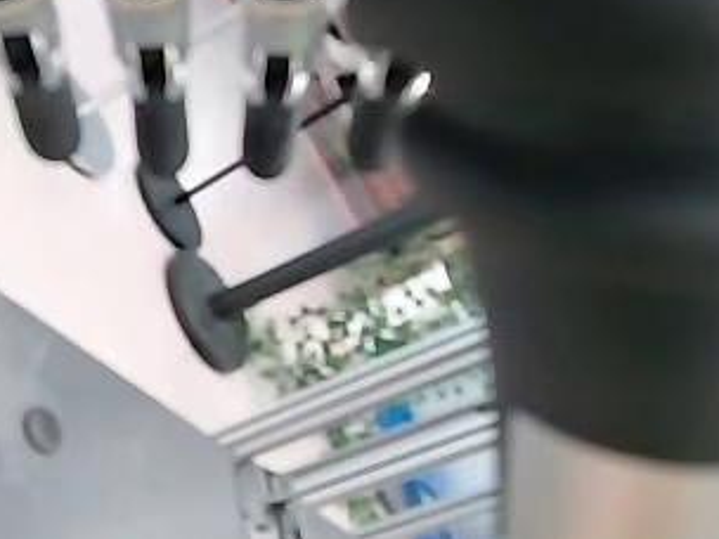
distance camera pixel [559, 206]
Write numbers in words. six centimetres
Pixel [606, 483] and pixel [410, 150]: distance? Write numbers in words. four centimetres
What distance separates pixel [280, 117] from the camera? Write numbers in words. eighteen centimetres
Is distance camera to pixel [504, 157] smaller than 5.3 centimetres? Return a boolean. false
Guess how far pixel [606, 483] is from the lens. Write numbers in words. seven centimetres
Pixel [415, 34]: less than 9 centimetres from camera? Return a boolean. true
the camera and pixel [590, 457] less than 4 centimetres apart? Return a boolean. false
